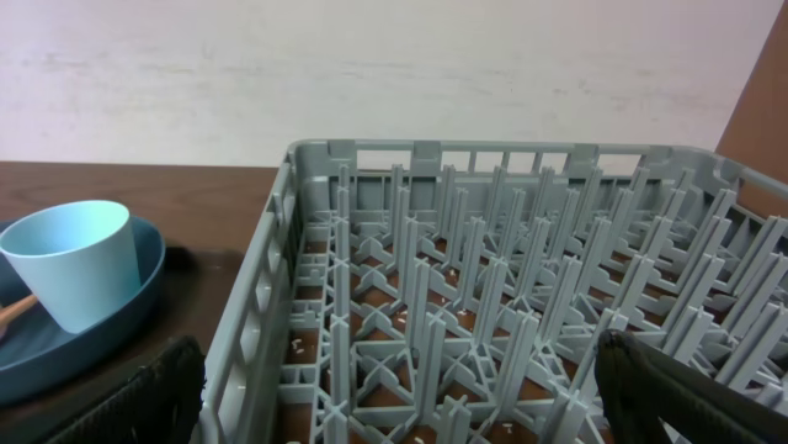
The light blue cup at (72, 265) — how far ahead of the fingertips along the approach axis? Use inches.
About 6.0 inches.
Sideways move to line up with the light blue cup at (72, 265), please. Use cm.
It comes to 21.2 centimeters to the left.
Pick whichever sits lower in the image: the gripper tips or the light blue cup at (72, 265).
The gripper tips are lower in the image.
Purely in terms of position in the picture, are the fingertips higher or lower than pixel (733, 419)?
In the picture, the fingertips appear higher than pixel (733, 419).
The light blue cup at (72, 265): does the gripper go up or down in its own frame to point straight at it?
Move down.
